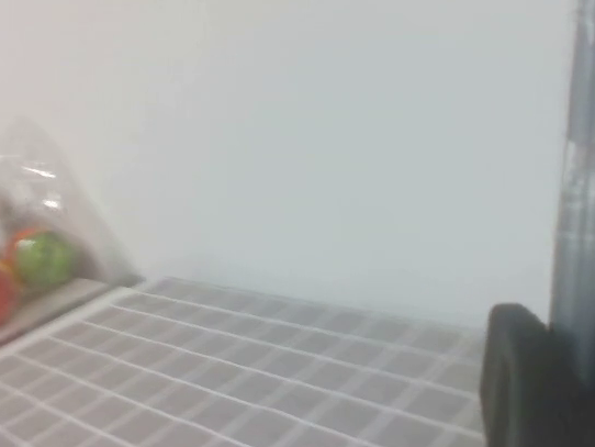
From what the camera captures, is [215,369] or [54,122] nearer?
[215,369]

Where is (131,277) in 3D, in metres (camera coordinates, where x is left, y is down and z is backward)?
(0.227, 0.074, -0.912)

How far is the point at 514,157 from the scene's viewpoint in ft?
1.569

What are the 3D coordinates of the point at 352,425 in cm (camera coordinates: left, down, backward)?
(-4.0, 14.6, -47.7)

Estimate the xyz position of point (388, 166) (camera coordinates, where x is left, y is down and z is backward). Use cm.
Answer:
(-7.6, -4.8, -55.8)

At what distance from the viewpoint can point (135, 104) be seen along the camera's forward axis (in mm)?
766

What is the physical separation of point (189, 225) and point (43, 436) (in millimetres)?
297

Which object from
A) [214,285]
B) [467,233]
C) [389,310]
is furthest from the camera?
[214,285]

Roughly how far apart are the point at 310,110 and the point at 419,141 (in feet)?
0.373

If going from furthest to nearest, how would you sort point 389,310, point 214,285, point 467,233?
point 214,285 > point 389,310 > point 467,233

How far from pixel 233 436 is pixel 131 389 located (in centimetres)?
15.1

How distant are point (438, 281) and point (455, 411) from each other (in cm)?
12.7

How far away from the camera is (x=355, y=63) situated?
0.543m

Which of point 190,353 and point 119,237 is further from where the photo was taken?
point 119,237

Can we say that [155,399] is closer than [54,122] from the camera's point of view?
Yes

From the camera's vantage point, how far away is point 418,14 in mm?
491

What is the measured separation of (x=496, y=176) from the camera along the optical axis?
0.493 metres

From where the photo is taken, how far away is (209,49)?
653 millimetres

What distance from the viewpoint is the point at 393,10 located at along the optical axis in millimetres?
504

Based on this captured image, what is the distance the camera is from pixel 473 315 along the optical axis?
0.557 metres

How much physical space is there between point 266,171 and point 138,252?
0.296 metres

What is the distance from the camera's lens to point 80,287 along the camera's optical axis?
924 millimetres

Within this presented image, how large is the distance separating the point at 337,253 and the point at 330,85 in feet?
0.533
